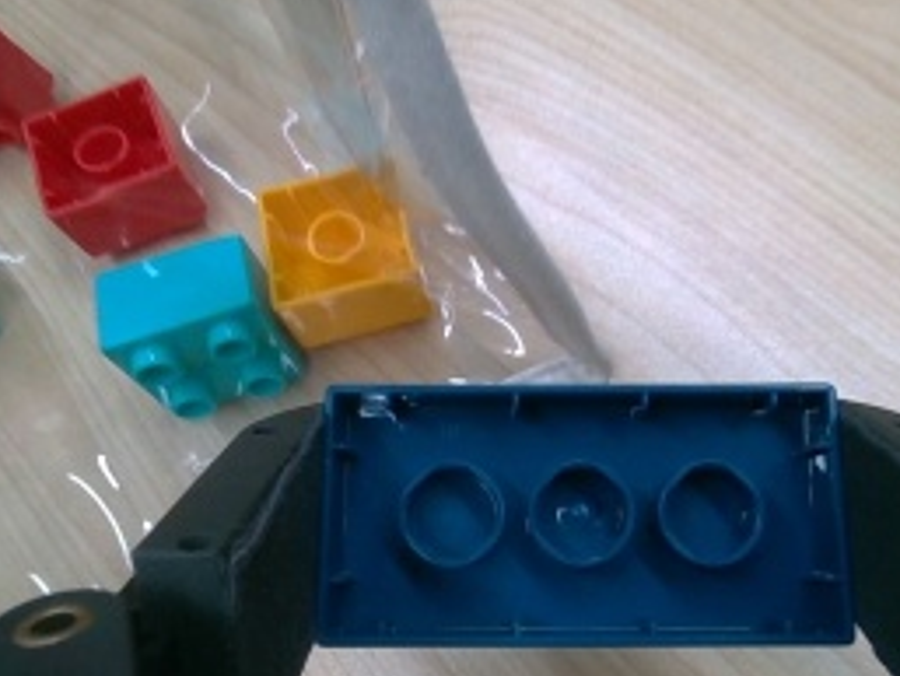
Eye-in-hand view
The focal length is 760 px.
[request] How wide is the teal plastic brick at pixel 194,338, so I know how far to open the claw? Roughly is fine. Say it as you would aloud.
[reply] Three centimetres.
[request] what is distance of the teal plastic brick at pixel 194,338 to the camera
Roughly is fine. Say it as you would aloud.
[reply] Fifteen centimetres.
